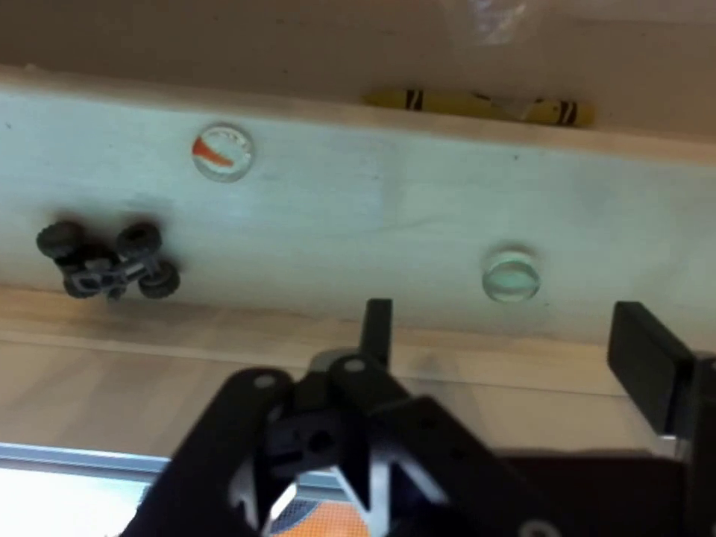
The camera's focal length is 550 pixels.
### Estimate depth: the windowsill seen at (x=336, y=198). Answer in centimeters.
The camera is 16.8 cm from the windowsill seen at (x=336, y=198).

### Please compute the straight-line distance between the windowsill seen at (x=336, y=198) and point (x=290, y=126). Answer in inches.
Best guess: 1.0 in.

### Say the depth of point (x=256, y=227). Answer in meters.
About 0.178 m from the camera.

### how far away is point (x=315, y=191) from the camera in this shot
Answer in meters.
Point (x=315, y=191) sits about 0.166 m away.

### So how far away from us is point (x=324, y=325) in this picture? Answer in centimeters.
About 20.5 cm.

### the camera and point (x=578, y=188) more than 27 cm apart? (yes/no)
no

